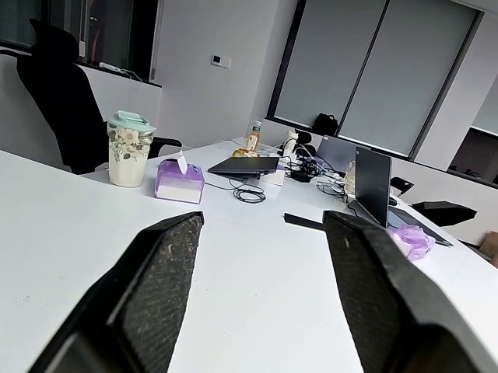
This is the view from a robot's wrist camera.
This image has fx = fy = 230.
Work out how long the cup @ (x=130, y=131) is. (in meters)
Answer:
I'd put the cup @ (x=130, y=131) at 0.156 m.
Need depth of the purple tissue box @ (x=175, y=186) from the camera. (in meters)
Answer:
It's 0.522 m away.
